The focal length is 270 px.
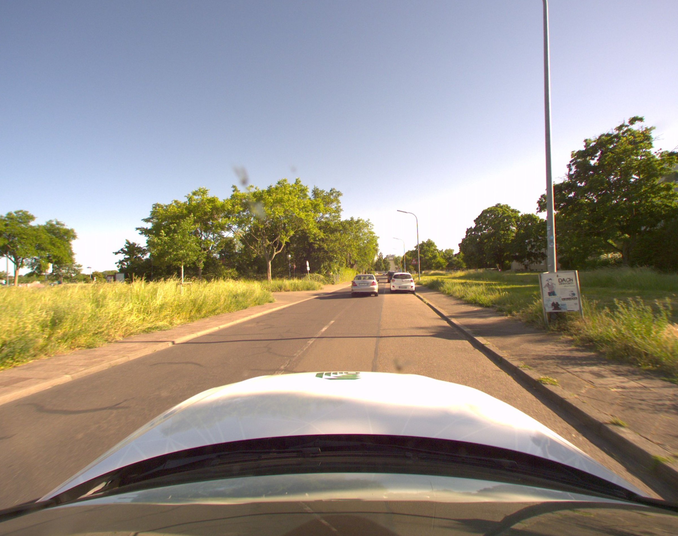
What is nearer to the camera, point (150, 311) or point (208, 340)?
point (208, 340)

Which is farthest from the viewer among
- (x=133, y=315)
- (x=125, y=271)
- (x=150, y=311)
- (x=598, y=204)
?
(x=125, y=271)

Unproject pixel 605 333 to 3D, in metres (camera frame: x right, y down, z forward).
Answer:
(4.58, 1.12, 4.79)

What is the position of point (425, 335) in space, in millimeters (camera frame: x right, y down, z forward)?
(2050, 1588, 6496)

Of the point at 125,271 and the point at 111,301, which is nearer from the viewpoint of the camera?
the point at 111,301

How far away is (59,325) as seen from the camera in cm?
618

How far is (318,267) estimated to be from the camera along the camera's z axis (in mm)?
35093

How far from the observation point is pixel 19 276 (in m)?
25.9

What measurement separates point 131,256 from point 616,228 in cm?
5035

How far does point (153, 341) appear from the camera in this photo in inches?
264

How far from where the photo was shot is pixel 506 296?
35.9 feet

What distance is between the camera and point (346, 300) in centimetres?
1603

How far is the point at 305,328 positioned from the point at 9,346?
19.8 ft

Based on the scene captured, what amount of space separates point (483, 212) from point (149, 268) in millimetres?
68229

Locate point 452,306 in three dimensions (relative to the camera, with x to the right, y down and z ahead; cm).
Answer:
(485, 165, 1176)

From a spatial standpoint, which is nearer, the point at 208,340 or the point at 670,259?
the point at 208,340

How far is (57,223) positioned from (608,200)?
161 feet

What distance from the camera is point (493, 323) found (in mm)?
7411

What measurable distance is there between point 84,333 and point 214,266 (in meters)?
35.4

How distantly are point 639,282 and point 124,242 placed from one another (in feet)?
173

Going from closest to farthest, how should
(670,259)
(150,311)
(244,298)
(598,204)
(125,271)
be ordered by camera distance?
(150,311), (244,298), (598,204), (670,259), (125,271)

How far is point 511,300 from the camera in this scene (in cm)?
1032

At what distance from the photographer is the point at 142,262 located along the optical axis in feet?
130
